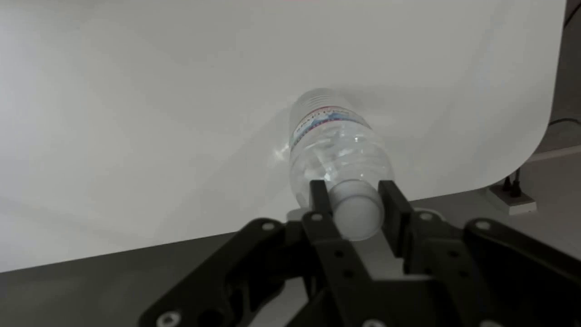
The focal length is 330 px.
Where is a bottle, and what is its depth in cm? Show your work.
Position in the image: (337, 149)
Endpoints: (290, 165), (389, 163)
Size in pixels = √((389 - 290)² + (165 - 163)²) = 99 px
True size ≈ 6.1 cm
Depth = focal length × true size / size in pixels = 330 × 6.1 / 99 = 20.3 cm
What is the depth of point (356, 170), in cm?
18.5
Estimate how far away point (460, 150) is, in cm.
37.8
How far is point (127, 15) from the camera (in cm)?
32.6
